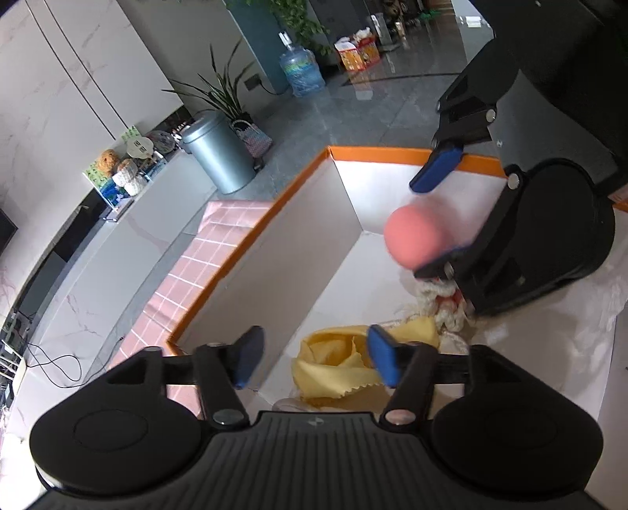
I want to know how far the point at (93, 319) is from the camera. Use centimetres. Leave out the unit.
108.0
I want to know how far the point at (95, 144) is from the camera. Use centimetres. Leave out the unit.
113.1
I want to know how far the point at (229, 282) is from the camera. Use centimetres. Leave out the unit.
20.0
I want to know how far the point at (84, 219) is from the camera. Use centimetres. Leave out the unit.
118.8
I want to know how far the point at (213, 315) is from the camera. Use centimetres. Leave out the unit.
18.7
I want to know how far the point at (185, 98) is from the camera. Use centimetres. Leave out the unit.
148.0
